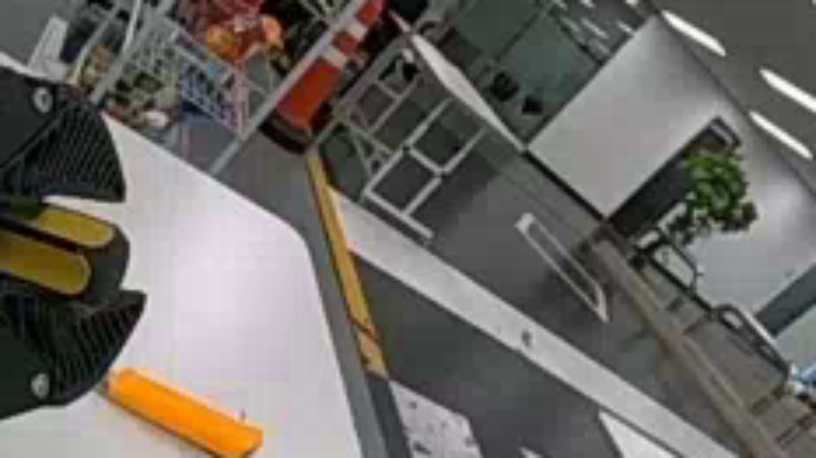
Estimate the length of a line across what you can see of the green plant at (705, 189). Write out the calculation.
Physical size ≈ 78.0 cm
Endpoints: (697, 150), (714, 232)
Size in pixels = √((714 − 697)² + (232 − 150)²) = 84 px
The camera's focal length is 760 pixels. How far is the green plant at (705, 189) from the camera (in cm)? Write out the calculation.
Depth = focal length × physical size / size in pixels = 760 × 78.0 / 84 = 705.7 cm
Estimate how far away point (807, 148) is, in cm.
702.1
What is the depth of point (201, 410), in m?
0.558
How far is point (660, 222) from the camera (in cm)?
705.6
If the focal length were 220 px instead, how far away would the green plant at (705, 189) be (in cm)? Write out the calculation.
Depth = focal length × physical size / size in pixels = 220 × 78.0 / 84 = 204.3 cm
